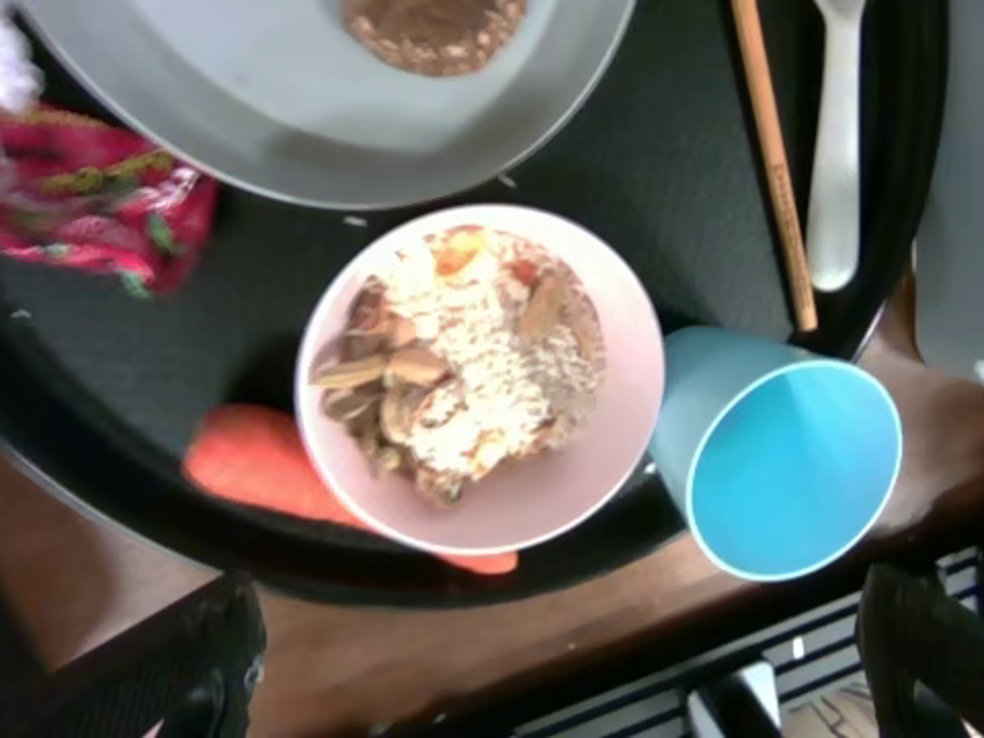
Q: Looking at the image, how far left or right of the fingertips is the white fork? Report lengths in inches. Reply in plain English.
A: The sideways correction needed to align the end effector with the white fork is 4.3 inches to the right.
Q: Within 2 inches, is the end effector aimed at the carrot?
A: No.
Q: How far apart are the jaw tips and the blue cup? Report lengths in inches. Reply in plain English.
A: Distance from the fingertips to the blue cup: 7.5 inches.
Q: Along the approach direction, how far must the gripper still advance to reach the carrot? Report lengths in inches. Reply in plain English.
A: The approach depth from the fingertips to the carrot is about 4.4 inches.
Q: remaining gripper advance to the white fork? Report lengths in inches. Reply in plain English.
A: The approach-axis offset between the TCP and the white fork is 7.9 inches.
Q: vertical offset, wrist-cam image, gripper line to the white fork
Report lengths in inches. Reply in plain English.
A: Aligning the fingers with the white fork, as seen in the wrist camera, takes a vertical move of 0.9 inches up.
